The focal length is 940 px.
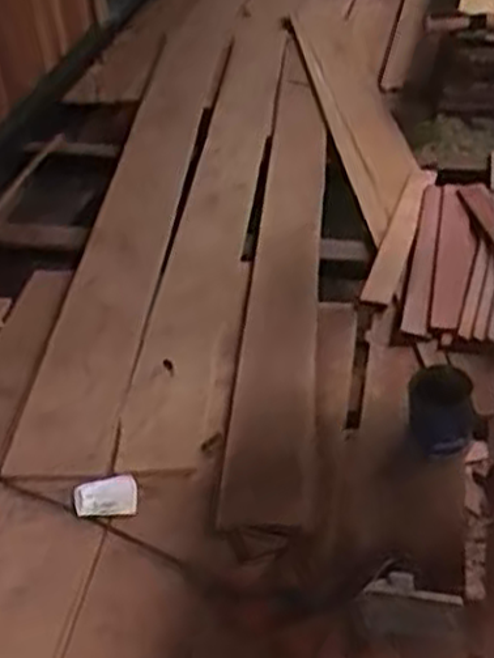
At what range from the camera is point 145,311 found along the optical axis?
1.95 metres

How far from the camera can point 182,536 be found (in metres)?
1.50

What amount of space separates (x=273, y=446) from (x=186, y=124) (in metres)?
1.25

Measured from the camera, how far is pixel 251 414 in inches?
66.09

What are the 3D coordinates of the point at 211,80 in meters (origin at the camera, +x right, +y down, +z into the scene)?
(-0.104, -0.720, 2.815)

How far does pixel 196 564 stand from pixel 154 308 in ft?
2.06

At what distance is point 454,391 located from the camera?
154.3 centimetres

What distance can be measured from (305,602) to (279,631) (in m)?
0.06

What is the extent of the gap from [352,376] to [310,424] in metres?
0.24

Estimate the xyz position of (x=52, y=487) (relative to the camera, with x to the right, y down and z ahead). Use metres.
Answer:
(-0.340, 0.278, 1.632)

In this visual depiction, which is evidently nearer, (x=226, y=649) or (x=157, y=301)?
(x=226, y=649)

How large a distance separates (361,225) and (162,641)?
119.9 centimetres

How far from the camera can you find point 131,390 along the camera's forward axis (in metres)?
1.76

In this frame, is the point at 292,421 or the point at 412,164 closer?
the point at 292,421

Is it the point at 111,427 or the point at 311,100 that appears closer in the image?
the point at 111,427

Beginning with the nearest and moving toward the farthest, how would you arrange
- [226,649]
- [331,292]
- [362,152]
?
1. [226,649]
2. [331,292]
3. [362,152]

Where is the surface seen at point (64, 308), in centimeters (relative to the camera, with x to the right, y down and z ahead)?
(-39.2, -4.3, 203.8)

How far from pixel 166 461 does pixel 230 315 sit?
1.237 ft

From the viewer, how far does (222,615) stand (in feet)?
4.45

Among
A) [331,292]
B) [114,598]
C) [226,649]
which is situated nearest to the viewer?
[226,649]

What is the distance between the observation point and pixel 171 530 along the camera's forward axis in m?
1.52

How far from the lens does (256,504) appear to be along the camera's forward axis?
151.9 centimetres

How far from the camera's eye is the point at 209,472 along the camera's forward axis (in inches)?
62.66
